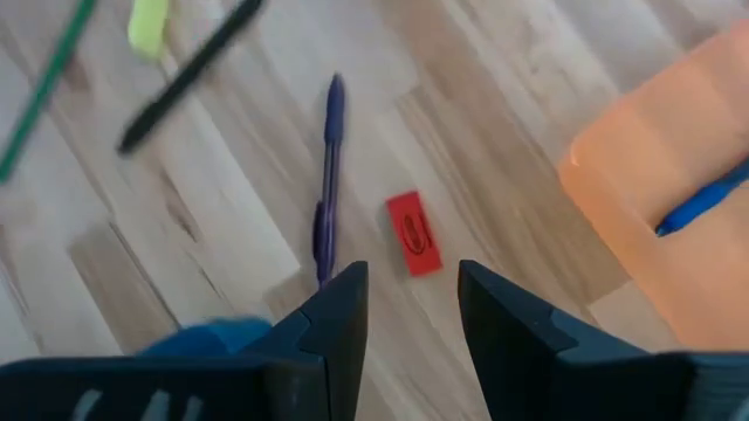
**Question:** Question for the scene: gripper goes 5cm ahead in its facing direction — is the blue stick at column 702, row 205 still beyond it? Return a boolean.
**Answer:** True

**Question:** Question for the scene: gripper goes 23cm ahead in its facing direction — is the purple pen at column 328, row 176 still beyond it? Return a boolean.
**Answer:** False

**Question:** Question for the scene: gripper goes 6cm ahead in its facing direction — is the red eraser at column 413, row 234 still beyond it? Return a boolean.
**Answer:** True

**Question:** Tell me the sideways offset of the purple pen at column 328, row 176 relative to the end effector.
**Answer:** My estimate is 4.4cm to the left.

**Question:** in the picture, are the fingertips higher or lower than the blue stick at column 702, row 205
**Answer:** In the picture, the fingertips appear lower than the blue stick at column 702, row 205.

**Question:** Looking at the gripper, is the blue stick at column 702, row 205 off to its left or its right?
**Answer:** Right.

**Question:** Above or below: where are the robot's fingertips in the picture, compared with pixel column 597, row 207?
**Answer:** In the picture, the robot's fingertips are below pixel column 597, row 207.

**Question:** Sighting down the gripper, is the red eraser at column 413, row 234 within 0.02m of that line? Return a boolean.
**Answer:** False

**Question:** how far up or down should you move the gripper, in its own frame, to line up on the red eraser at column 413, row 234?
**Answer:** Go 3.8cm down.

